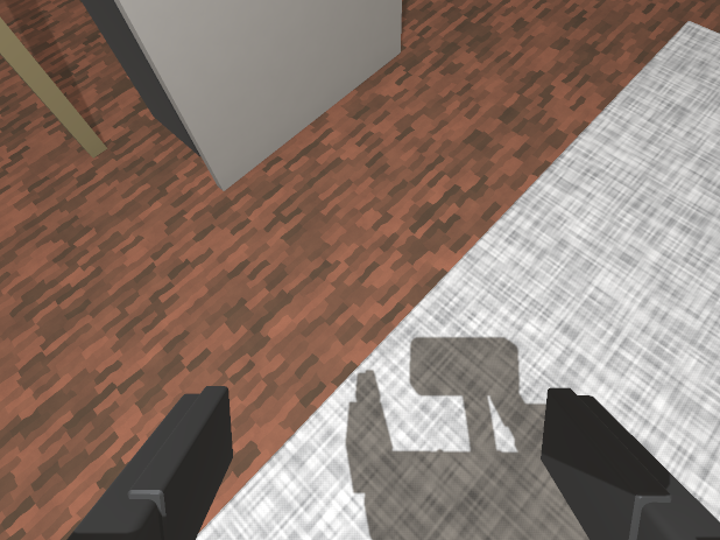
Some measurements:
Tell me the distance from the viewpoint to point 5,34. 42.8 in
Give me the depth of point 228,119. 47.3 in
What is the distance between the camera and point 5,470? 41.0 in
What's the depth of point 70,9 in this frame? 71.6 in
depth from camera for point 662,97 22.3 in
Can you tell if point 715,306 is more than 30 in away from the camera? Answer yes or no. No
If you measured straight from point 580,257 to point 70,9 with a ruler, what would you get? 87.1 in
